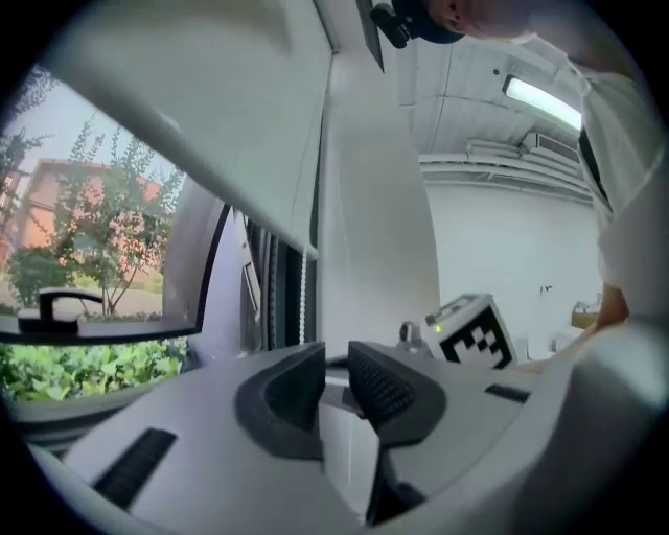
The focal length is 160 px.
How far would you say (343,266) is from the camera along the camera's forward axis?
29.8cm

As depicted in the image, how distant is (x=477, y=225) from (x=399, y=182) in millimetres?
2085

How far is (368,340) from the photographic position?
265mm

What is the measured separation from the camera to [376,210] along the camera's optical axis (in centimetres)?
29.4

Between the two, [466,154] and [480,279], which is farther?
[480,279]

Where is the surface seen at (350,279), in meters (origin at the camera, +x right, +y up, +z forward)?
(0.028, -0.026, 0.291)

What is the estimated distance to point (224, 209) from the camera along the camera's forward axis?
30.9 cm

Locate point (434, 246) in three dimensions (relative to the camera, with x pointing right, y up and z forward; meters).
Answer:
(0.176, 0.035, 0.253)

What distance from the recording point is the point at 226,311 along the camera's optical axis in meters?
0.316

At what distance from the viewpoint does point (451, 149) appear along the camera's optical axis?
4.724 feet

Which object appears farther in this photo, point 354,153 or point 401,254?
point 354,153

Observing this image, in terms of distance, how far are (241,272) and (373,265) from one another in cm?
27.0

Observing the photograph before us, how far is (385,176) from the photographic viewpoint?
29.8 centimetres

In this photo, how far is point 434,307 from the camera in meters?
0.240

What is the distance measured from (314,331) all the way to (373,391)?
223 millimetres

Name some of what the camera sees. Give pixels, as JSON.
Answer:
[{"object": "ceiling light", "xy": [544, 101]}]

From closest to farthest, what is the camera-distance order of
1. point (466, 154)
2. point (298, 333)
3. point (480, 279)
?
point (298, 333) → point (466, 154) → point (480, 279)

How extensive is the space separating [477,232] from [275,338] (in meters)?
2.312
